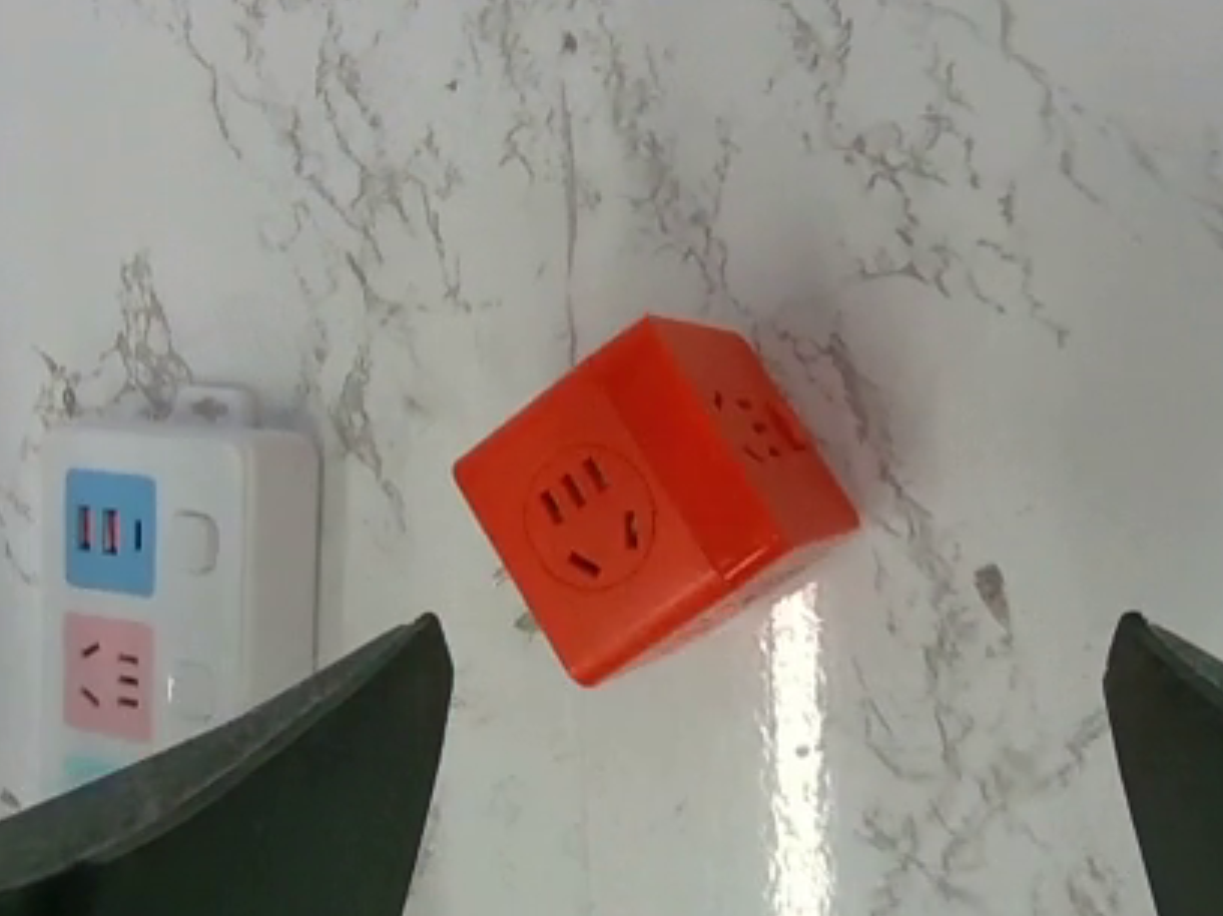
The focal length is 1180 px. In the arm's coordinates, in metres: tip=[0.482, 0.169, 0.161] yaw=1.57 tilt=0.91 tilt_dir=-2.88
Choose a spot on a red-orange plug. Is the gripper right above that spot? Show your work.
Red-orange plug: pixel (656, 488)
Going straight down, the gripper lands at: (966, 578)
Gap right in the image ≈ -0.053 m
Gap up in the image ≈ 0.022 m
Image right, in the arm's axes = (cos(yaw), sin(yaw)) = (cos(1.57), sin(1.57)) = (0.001, 1.000)
Image up, in the arm's axes = (-sin(yaw), cos(yaw)) = (-1.000, 0.001)
Move = gap right × image right + gap up × image up = -0.053 × (0.001, 1.000) + 0.022 × (-1.000, 0.001) = (-0.022, -0.053) m
New position = tip + move = (0.482, 0.169) + (-0.022, -0.053) = (0.460, 0.116) m
Length of the move = √((-0.022)² + (-0.053)²) = 0.057 m
Lined up (within 0.02 m)? 0.057 ≥ 0.02, so no
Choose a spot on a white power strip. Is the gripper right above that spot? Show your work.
White power strip: pixel (181, 518)
Going straight down, the gripper lands at: (966, 578)
Gap right in the image ≈ -0.211 m
Gap up in the image ≈ 0.016 m
Image right, in the arm's axes = (cos(yaw), sin(yaw)) = (cos(1.57), sin(1.57)) = (0.001, 1.000)
Image up, in the arm's axes = (-sin(yaw), cos(yaw)) = (-1.000, 0.001)
Move = gap right × image right + gap up × image up = -0.211 × (0.001, 1.000) + 0.016 × (-1.000, 0.001) = (-0.016, -0.211) m
New position = tip + move = (0.482, 0.169) + (-0.016, -0.211) = (0.466, -0.042) m
Length of the move = √((-0.016)² + (-0.211)²) = 0.212 m
Lined up (within 0.02 m)? 0.212 ≥ 0.02, so no
